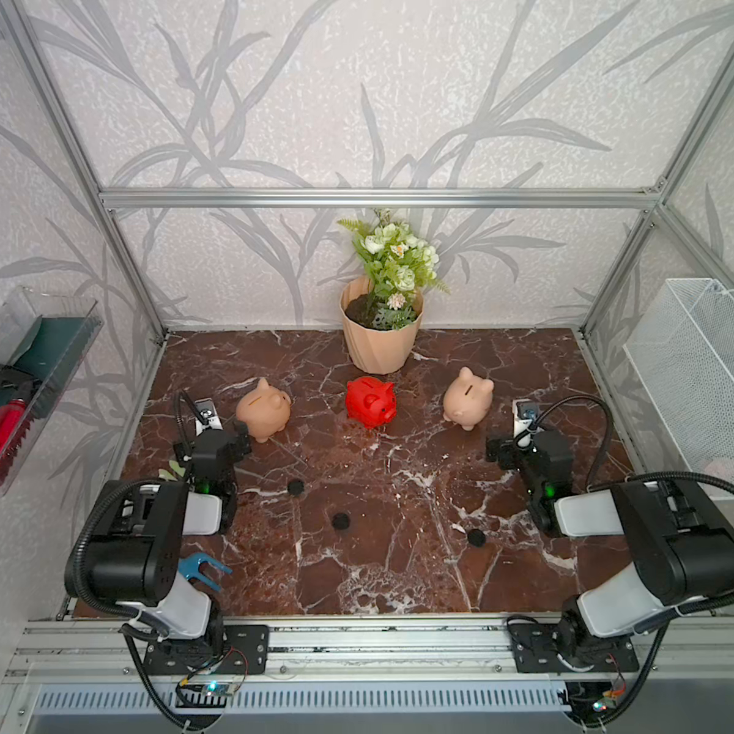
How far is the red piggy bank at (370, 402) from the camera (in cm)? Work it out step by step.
Endpoints: (344, 402), (396, 402)
Real span ≈ 11.1 cm
Span in the image = 396 - 344 = 52 px
Focal length ≈ 450 px
Distance = focal length × real span / span in the image = 450 × 11.1 / 52 = 96.1 cm
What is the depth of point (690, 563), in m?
0.456
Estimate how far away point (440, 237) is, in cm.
106.2
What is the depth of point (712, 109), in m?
0.813
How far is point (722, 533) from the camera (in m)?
0.481
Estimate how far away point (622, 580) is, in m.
0.563
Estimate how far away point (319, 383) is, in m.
1.118
